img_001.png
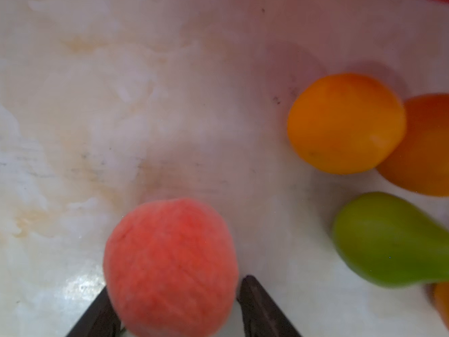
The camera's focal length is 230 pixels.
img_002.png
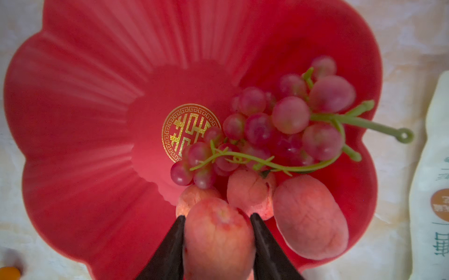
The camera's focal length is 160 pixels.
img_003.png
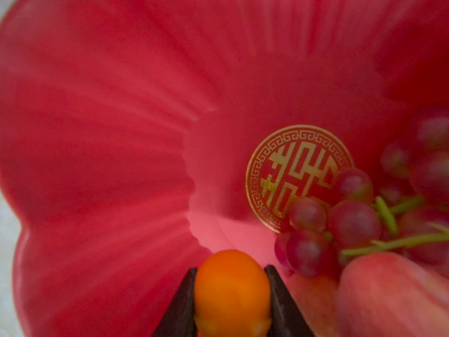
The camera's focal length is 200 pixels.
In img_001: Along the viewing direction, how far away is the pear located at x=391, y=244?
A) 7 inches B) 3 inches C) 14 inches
B
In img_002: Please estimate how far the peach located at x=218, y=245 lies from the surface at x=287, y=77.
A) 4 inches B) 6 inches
A
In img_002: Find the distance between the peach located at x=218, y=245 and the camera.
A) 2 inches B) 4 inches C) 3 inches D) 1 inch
C
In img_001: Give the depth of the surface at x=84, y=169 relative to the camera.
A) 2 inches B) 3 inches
B
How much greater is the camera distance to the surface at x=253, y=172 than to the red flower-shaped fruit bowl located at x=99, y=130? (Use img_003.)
1 inch
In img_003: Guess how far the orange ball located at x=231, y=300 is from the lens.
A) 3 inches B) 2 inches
A
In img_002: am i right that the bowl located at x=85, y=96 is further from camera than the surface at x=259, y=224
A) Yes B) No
A
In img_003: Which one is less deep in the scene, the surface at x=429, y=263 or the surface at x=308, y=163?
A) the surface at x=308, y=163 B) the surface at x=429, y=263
B
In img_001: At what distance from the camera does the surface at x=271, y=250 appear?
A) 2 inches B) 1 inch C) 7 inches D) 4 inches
D
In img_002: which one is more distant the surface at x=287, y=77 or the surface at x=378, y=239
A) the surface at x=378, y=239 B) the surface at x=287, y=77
A
